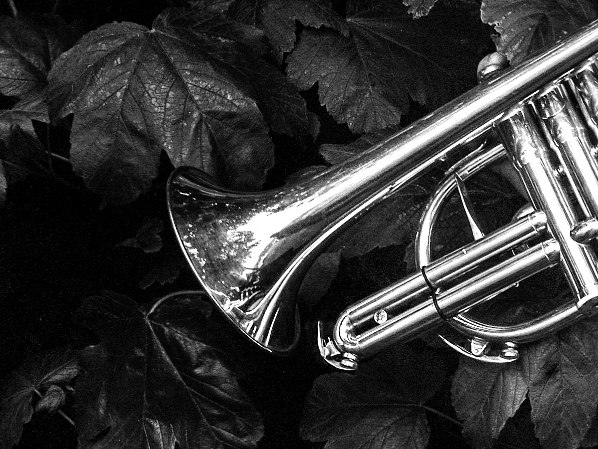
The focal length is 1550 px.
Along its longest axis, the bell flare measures 11.1 cm.
